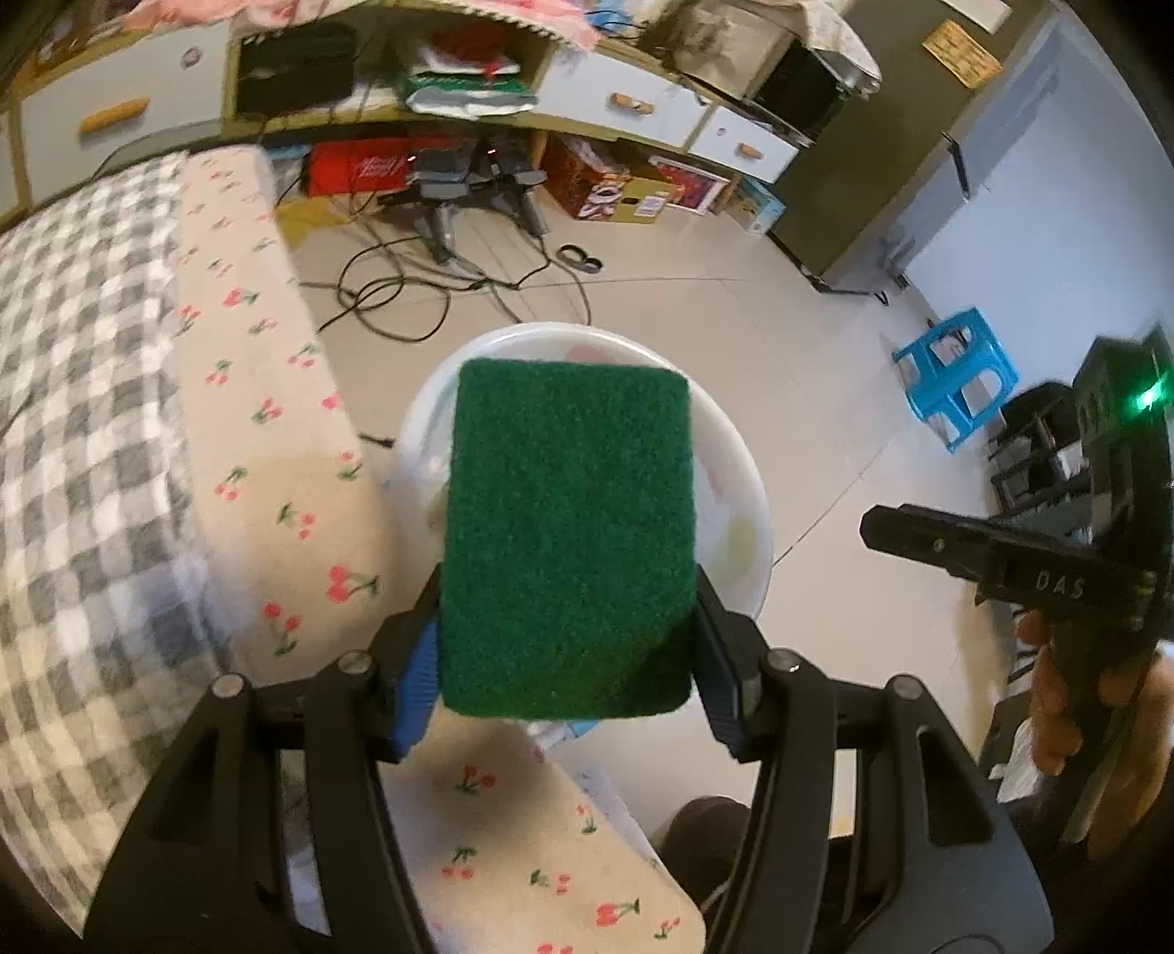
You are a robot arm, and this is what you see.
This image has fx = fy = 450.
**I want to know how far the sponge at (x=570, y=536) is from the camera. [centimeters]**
about 9.6 centimeters

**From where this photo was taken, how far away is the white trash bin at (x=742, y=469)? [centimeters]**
about 23.5 centimeters

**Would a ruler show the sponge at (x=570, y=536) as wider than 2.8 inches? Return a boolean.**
false

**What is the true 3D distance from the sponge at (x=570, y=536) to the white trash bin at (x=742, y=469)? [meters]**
about 0.169 meters

